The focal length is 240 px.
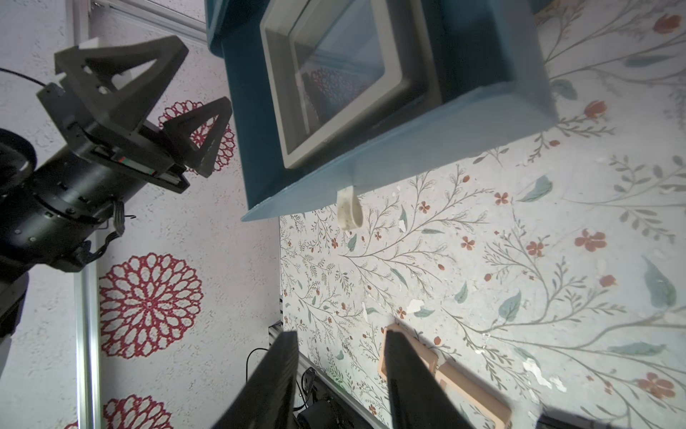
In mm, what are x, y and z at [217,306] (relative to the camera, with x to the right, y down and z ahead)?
(-321, 235, 623)

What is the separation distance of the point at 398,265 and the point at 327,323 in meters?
0.221

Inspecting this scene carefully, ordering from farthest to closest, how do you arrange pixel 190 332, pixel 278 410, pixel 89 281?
pixel 190 332
pixel 89 281
pixel 278 410

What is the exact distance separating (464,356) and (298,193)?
26.5 cm

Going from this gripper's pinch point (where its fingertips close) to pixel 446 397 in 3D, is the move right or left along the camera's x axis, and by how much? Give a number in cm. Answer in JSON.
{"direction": "right", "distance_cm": 2.8}

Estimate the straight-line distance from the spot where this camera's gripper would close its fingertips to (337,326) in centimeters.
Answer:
38.3

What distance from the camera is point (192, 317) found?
0.586m

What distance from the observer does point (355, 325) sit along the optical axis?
0.409 metres

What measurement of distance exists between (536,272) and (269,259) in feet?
2.095

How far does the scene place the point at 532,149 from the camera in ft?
0.706

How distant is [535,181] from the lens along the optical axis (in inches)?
8.44

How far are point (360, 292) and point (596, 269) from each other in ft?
0.915

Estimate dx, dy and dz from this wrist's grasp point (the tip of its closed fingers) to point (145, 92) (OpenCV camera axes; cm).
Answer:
(-14.2, -13.1, 7.9)

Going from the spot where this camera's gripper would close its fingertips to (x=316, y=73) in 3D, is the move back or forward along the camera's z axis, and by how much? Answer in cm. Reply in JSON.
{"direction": "forward", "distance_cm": 9.8}

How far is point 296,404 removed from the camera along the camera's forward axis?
54.1 cm

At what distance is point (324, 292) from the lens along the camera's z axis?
18.77 inches

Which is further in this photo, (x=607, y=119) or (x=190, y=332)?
(x=190, y=332)

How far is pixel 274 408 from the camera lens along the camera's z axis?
6.8 cm

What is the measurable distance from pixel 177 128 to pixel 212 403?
67.1 cm

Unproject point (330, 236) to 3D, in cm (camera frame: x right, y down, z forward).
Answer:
(-1.9, 4.7, 45.5)

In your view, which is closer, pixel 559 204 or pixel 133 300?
pixel 559 204

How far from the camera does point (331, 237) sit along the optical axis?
0.453 m

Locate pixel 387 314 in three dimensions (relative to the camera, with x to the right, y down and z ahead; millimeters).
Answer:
(69, 142, 352)

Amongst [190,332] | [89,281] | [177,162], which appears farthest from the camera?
[190,332]

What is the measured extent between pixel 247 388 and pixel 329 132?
0.368ft

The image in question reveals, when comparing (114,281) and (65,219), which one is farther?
(114,281)

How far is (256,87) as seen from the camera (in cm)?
20.9
